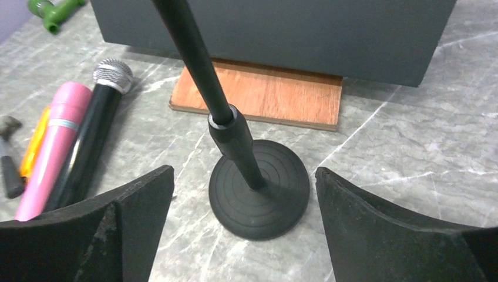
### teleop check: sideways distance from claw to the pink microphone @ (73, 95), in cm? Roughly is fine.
left 24

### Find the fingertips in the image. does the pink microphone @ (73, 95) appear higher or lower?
higher

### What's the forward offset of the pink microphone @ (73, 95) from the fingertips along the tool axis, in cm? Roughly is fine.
19

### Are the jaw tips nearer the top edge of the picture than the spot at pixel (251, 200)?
yes

